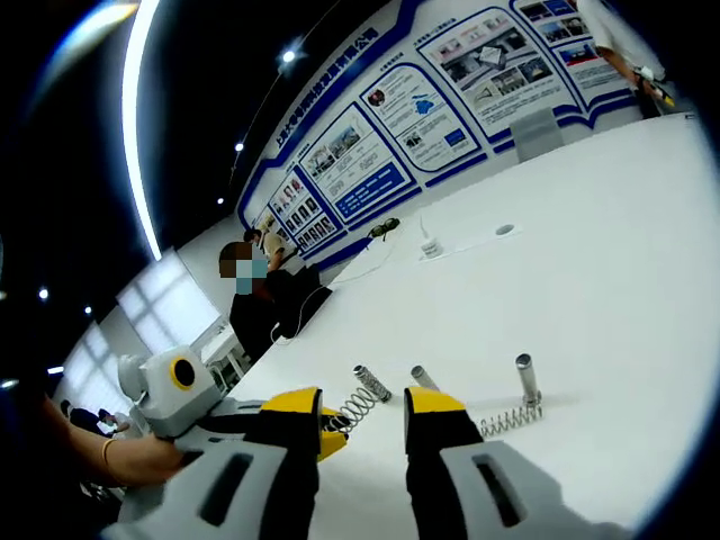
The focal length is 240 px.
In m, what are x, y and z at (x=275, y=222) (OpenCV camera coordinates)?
(-1.527, -0.965, 3.785)

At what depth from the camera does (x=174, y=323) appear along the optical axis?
3.241m

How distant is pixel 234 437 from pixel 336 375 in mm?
252

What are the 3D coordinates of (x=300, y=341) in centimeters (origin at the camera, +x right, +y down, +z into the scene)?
(-16.9, 16.9, 60.3)

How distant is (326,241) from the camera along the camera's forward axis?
11.238 ft

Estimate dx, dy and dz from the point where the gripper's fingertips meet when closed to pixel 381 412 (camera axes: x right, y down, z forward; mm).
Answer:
(16, 91, 112)

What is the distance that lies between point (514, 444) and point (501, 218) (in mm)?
466

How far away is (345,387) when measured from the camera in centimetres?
31.9

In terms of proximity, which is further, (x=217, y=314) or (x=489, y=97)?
(x=217, y=314)

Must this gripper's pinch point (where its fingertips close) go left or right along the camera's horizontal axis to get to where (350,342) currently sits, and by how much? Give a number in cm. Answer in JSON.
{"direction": "left", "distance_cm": 2.9}

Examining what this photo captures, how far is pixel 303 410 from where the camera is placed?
75 mm

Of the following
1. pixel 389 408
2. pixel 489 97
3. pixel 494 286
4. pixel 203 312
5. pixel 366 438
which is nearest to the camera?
pixel 366 438

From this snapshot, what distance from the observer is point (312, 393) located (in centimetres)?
9.0

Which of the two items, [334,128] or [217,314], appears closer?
[334,128]

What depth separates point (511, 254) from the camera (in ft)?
1.072

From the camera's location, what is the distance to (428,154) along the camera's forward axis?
1.927m

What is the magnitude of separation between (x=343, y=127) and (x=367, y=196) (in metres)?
0.838

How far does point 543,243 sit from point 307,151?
2894 mm

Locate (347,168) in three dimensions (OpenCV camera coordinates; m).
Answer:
(-0.191, -1.245, 2.465)

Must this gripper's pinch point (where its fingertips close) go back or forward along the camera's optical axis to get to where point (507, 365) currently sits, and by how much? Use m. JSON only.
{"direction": "forward", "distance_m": 0.060}

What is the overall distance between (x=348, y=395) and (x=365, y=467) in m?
0.126

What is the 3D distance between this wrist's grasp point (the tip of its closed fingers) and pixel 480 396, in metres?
0.125

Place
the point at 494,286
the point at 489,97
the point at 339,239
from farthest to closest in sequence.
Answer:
the point at 339,239
the point at 489,97
the point at 494,286

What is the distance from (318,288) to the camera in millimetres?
794

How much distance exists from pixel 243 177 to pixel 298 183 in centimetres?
141.0

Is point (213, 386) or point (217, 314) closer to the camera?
point (213, 386)

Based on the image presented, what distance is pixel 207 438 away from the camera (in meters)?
0.112
